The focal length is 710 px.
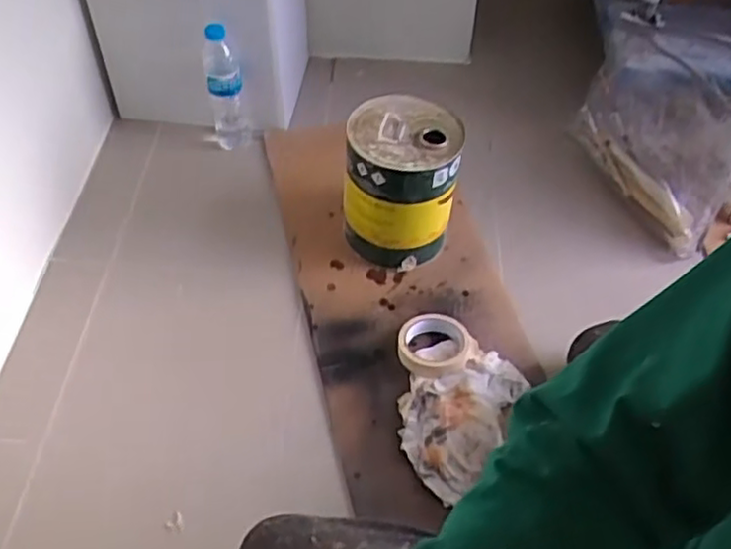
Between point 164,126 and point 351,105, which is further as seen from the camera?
point 351,105

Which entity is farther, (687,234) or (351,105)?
(351,105)

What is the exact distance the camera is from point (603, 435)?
0.37m

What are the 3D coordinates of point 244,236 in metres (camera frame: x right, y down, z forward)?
(-0.196, -0.061, 1.155)

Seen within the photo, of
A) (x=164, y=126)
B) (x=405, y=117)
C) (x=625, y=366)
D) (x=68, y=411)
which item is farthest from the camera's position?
(x=164, y=126)

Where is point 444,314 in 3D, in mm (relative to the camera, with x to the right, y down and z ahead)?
(109, 56, 993)

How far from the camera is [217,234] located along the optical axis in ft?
3.80

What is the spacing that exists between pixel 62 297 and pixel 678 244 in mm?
946

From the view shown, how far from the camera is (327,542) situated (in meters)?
0.61

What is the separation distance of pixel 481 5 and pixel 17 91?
38.59 inches

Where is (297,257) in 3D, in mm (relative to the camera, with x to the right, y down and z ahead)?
(-103, -26, 1091)

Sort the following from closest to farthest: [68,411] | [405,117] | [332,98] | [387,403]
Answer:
[68,411]
[387,403]
[405,117]
[332,98]

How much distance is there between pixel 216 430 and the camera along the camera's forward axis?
89.0 centimetres

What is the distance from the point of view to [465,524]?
0.36m

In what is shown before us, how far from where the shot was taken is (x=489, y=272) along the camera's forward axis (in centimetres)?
111.1

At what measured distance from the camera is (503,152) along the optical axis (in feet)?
4.21

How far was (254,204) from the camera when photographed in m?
1.23

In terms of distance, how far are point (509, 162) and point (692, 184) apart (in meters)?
0.31

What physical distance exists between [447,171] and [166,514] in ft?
1.83

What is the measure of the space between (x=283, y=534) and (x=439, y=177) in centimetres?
52.6

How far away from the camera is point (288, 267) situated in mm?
1073

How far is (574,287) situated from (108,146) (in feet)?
2.72
